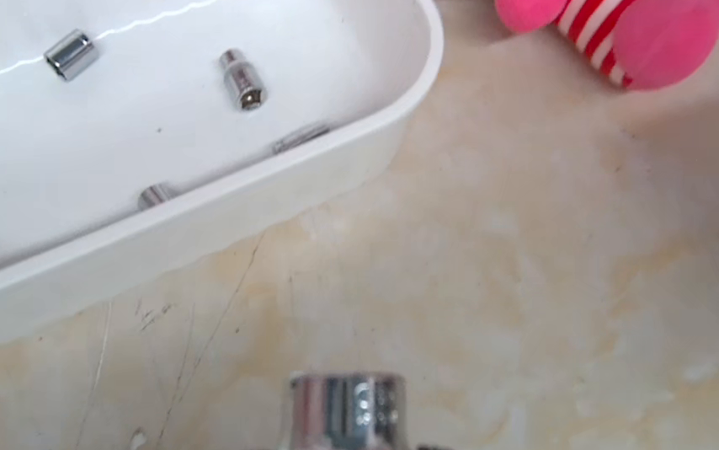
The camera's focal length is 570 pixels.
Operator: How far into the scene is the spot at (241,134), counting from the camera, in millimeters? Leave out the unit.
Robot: 274
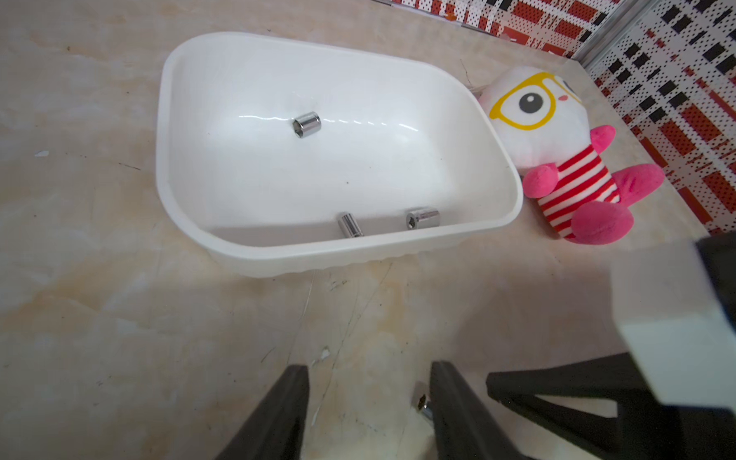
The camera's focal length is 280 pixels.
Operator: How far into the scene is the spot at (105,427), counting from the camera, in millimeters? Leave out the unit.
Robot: 139
